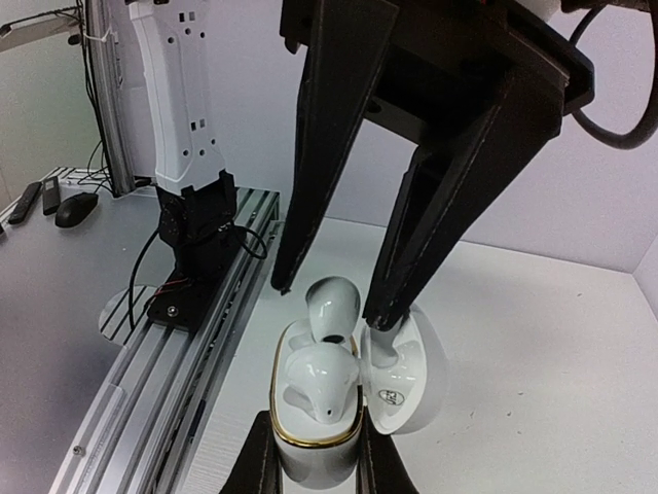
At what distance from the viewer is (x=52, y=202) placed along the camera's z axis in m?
0.56

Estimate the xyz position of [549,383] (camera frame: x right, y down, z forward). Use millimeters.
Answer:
(287, 171, 361)

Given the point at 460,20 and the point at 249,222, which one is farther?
the point at 249,222

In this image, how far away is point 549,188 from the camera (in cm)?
48.8

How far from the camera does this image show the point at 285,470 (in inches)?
2.61

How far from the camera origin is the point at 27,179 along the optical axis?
1145 mm

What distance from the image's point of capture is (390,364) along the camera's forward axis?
0.273ft

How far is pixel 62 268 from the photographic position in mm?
450

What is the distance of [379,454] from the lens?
6.8 centimetres

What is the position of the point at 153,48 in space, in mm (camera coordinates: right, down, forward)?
(-148, -175, 254)

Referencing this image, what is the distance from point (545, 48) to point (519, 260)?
21.65 inches

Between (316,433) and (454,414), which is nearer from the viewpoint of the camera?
(316,433)

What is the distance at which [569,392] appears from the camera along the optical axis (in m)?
0.35

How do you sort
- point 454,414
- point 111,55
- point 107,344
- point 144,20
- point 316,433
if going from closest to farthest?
1. point 316,433
2. point 144,20
3. point 454,414
4. point 107,344
5. point 111,55

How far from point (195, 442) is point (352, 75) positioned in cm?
34.6

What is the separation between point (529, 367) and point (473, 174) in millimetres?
414

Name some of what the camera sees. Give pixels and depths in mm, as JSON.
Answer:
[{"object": "charging case", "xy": [314, 446], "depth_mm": 69}]

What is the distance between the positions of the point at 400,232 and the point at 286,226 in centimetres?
4.1
